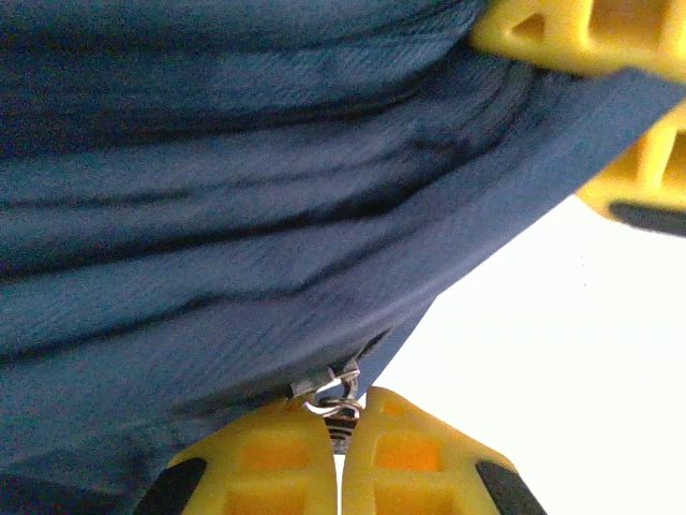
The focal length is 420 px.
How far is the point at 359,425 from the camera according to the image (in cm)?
7.4

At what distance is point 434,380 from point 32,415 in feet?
0.499

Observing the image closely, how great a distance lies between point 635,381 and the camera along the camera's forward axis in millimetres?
213

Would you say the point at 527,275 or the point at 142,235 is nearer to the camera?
the point at 142,235

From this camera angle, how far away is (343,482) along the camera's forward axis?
0.061 meters

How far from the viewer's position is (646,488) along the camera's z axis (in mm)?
209

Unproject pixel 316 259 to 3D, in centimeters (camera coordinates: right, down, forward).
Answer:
(-0.3, 0.0, 7.4)

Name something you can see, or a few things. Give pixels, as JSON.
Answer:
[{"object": "blue fabric", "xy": [215, 215]}]

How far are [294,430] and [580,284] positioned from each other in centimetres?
18.7

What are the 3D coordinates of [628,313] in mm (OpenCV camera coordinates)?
(151, 27, 215)

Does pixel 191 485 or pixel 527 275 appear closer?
pixel 191 485

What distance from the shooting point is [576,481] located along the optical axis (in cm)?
19.9

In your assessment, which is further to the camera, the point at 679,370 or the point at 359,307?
the point at 679,370

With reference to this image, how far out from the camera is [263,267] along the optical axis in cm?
7.3

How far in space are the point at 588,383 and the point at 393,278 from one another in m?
0.183

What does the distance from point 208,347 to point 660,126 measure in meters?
0.078

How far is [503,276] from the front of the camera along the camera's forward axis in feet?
0.645

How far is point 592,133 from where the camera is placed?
0.212ft
